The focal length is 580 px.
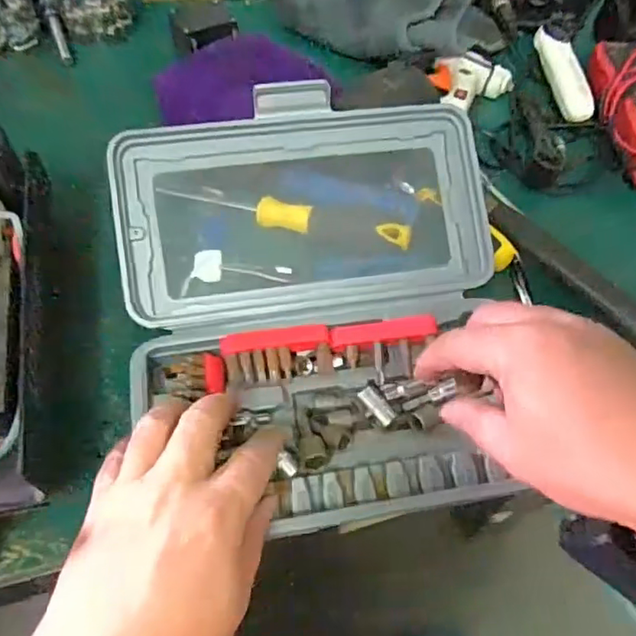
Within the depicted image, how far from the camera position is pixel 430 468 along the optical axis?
12.51 inches

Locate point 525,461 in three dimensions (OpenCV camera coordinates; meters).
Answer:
(0.084, 0.058, 0.228)

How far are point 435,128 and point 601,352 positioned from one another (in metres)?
0.233

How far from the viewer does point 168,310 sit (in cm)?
36.7

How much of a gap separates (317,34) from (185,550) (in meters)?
0.495

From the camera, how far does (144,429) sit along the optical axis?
10.28 inches

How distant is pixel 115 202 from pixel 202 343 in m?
0.104

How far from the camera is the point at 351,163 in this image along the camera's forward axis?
0.466m

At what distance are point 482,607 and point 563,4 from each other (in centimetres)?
95.0

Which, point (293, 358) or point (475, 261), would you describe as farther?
point (475, 261)

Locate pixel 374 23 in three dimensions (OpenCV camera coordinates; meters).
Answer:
(0.055, -0.281, 0.566)

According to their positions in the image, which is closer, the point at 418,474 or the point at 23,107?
the point at 418,474

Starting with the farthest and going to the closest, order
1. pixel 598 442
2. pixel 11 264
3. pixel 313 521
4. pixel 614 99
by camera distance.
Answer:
pixel 614 99 → pixel 11 264 → pixel 313 521 → pixel 598 442

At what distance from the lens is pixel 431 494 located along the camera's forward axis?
31.1cm

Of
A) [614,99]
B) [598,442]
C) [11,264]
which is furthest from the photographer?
[614,99]

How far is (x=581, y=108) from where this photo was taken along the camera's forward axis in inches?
19.88

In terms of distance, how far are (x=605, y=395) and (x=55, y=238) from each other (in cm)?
33.7

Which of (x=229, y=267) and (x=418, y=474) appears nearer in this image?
(x=418, y=474)

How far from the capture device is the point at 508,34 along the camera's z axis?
23.36 inches

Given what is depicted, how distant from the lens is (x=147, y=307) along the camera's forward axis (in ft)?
1.192

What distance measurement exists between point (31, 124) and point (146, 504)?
41.4cm

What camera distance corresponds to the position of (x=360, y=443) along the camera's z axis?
1.081ft

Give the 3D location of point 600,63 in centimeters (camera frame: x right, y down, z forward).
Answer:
(26.4, -23.7, 54.5)
